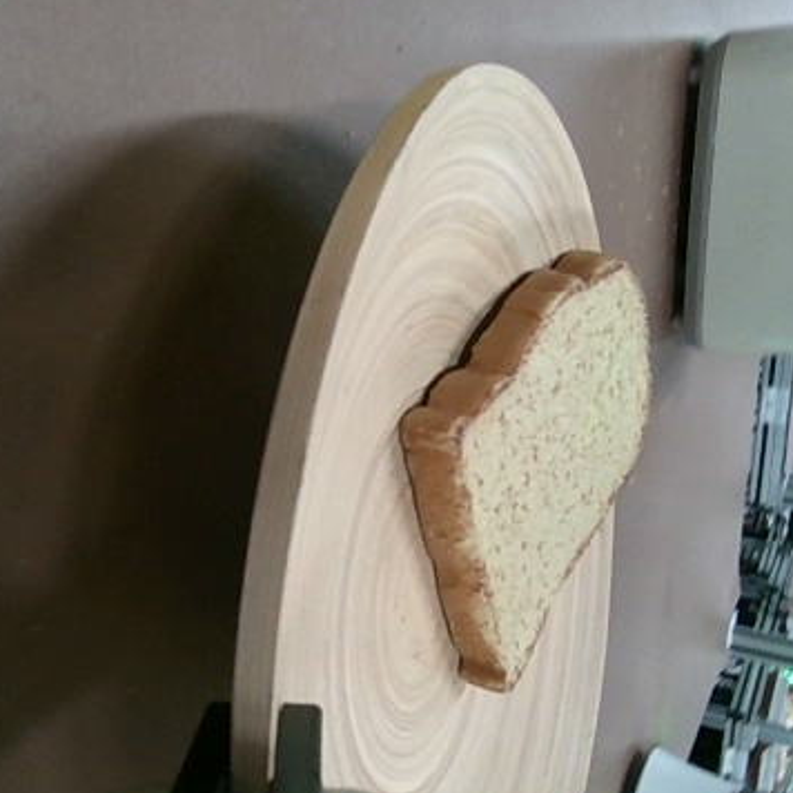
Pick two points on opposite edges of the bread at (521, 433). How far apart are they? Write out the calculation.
Physical size ≈ 13.2 cm
Edge pixels: (437, 594), (613, 259)
Size in pixels = √((613 − 437)² + (594 − 259)²) = 378 px
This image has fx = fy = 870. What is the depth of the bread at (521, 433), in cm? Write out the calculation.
Distance from the camera = focal length × physical size ÷ size in pixels = 870 × 13.2 ÷ 378 = 30.4 cm
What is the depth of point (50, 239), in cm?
18.2
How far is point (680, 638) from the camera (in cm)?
97.4
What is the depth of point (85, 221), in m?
0.189
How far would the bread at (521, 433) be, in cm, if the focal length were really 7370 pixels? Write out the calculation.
Distance from the camera = focal length × physical size ÷ size in pixels = 7370 × 13.2 ÷ 378 = 257.4 cm
